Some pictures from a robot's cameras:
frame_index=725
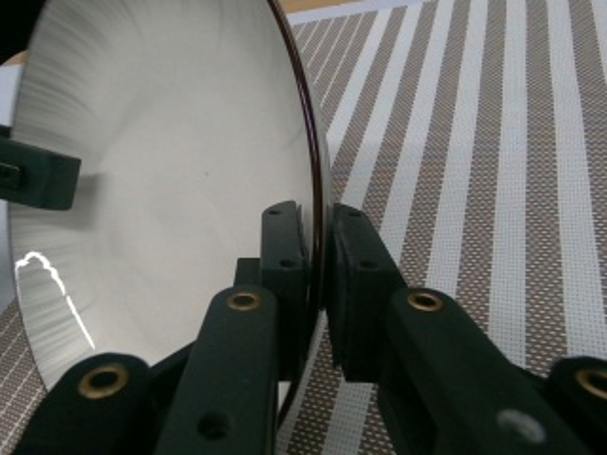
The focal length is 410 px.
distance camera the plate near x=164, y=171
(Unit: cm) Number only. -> 16.7
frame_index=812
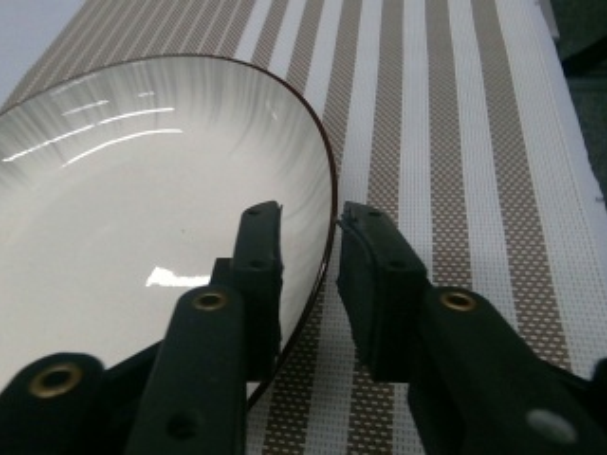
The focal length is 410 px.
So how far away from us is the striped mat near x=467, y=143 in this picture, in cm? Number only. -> 16.4
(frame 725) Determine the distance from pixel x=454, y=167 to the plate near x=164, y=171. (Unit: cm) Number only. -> 13.2
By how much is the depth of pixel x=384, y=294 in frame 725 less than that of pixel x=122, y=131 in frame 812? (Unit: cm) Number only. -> 10.6
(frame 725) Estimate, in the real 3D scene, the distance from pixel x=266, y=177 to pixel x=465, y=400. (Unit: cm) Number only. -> 9.0
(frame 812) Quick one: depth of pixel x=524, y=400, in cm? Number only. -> 4.9
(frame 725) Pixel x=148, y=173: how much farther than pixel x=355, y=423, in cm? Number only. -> 3.6
